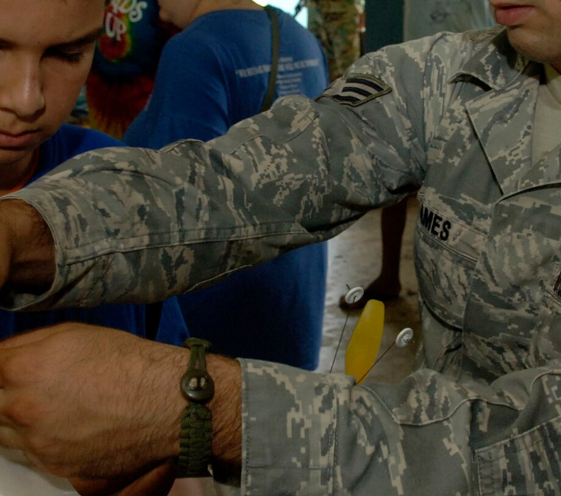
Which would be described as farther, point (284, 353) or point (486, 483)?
point (284, 353)

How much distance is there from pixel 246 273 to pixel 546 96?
117 cm

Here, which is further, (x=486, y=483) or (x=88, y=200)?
(x=88, y=200)

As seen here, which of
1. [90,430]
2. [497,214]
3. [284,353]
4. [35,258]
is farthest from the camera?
[284,353]

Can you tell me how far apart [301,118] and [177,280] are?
264 mm

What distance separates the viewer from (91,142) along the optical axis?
1235 mm

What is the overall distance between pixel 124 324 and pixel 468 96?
0.51 m

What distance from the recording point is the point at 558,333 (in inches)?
40.1

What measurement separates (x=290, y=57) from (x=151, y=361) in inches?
69.9

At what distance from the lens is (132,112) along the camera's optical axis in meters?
2.83

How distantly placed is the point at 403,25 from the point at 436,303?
4535mm

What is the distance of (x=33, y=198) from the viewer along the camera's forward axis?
88cm

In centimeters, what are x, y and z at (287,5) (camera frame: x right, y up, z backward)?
(6, 224, -863)

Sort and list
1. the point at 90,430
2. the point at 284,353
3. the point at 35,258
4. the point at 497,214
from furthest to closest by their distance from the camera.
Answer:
the point at 284,353, the point at 497,214, the point at 35,258, the point at 90,430

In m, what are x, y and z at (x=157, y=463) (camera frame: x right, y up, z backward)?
(-0.09, -0.16, -0.72)

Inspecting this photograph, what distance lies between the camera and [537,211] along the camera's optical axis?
1.07 m

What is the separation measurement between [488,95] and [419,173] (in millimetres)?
139

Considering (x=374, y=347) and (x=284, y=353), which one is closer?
(x=374, y=347)

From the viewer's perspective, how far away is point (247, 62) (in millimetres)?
2291

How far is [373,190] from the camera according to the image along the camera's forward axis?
1.17m

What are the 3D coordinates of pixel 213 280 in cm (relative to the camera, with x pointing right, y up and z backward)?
(-7, -3, -104)

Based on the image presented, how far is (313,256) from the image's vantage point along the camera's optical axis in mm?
2384

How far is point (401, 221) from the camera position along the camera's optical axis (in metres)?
4.38
